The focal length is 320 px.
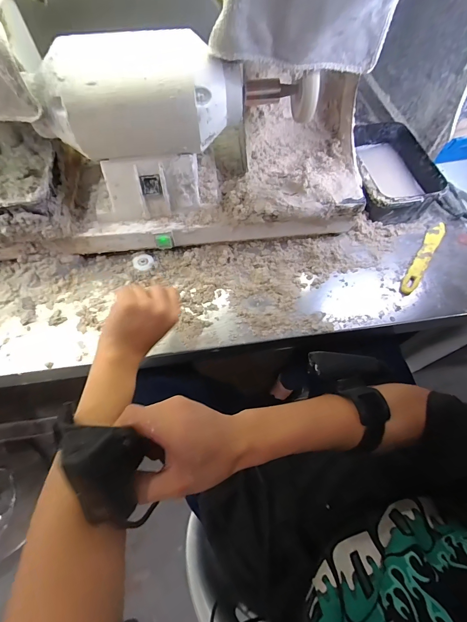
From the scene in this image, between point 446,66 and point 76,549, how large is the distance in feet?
2.70

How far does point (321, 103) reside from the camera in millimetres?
526

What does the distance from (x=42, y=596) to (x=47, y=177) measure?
0.45 metres

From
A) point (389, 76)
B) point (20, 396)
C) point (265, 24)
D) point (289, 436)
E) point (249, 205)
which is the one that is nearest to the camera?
point (289, 436)

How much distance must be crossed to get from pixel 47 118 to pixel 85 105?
6.1cm

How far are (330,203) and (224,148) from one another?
22.9cm

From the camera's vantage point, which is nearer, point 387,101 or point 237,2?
point 237,2

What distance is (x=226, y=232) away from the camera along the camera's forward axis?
49.4cm

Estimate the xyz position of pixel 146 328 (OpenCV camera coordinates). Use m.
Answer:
(-0.097, 0.019, 0.350)

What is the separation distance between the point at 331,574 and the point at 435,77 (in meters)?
0.77

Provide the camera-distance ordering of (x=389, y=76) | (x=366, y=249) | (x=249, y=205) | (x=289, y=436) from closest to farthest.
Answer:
1. (x=289, y=436)
2. (x=249, y=205)
3. (x=366, y=249)
4. (x=389, y=76)

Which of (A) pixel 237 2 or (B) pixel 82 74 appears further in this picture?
(B) pixel 82 74

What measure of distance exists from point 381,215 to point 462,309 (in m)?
0.19

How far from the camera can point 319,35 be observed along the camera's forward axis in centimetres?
34.0

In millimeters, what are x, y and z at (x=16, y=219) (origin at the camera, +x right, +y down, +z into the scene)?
(-296, -125, 429)

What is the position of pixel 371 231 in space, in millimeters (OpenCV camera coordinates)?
(238, -137, 543)

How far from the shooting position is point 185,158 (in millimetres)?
423

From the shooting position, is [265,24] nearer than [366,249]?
Yes

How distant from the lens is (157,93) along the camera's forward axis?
0.35m

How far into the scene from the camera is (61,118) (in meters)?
0.36

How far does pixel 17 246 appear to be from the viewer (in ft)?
1.57

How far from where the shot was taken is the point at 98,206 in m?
0.47

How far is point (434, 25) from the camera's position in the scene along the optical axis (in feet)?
1.81
